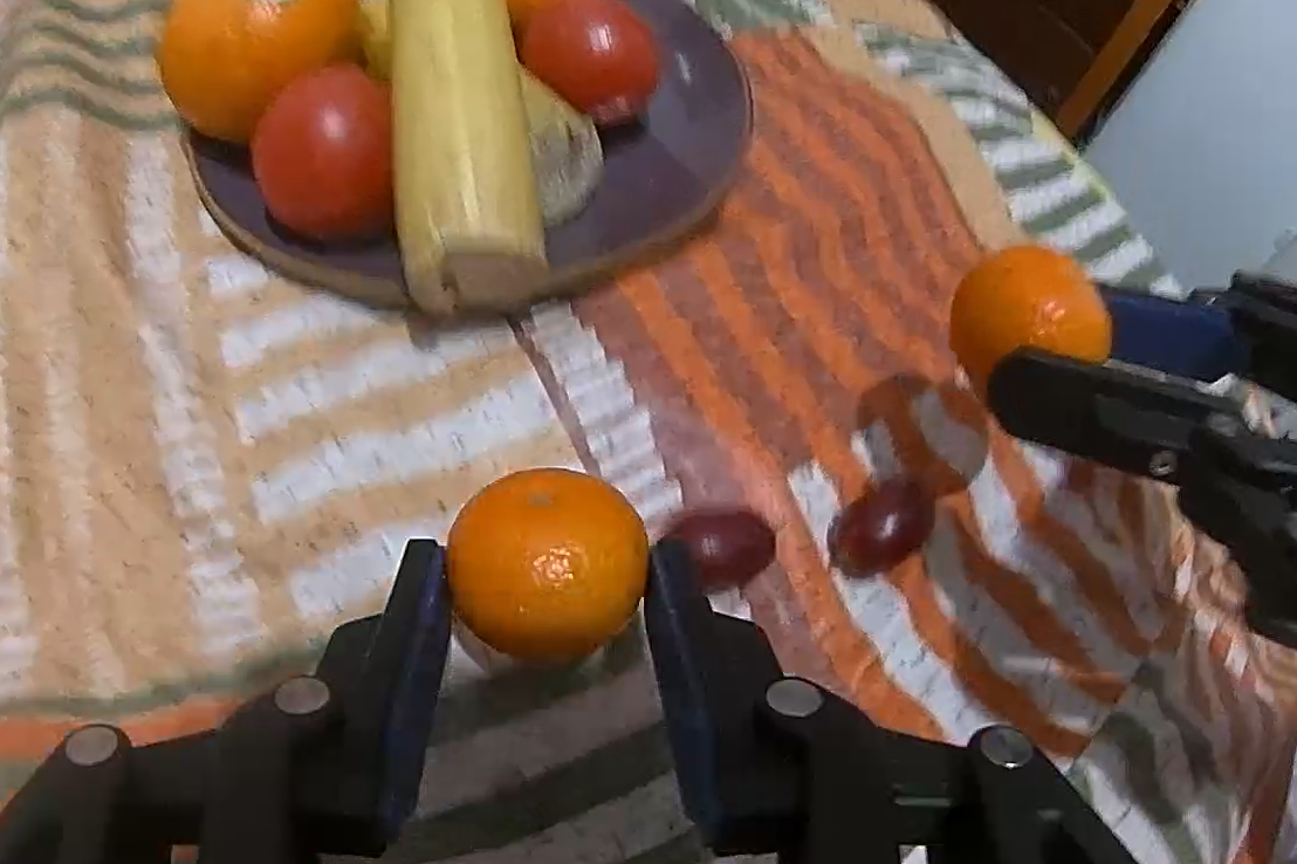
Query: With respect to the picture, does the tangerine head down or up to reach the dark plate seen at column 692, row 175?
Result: Up.
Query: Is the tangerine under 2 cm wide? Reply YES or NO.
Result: NO.
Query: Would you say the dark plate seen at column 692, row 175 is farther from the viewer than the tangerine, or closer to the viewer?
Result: Farther.
